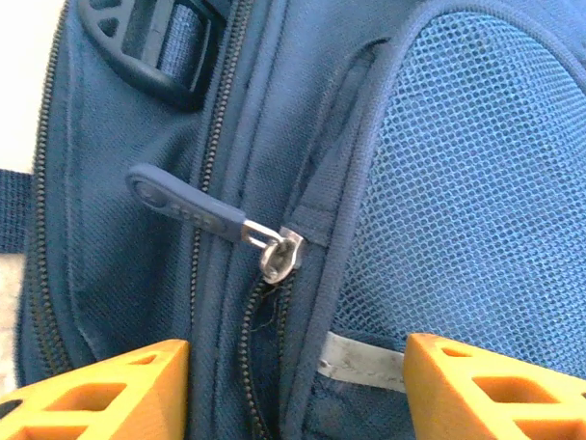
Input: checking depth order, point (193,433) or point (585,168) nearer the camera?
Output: point (193,433)
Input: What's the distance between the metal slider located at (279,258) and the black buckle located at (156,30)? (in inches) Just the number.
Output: 3.0
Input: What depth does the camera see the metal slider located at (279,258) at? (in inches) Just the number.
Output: 3.5
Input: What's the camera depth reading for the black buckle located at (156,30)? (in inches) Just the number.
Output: 4.2
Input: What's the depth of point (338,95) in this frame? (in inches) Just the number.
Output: 3.9
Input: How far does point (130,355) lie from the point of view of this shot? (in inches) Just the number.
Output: 3.2
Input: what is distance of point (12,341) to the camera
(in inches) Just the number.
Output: 4.3
